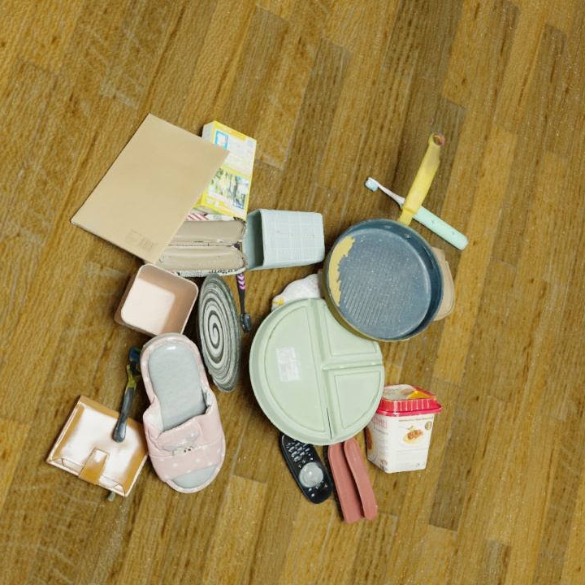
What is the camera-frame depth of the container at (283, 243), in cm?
119.0
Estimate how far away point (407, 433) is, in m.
1.18
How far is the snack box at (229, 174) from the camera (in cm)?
116.9
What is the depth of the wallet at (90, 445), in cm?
108.6
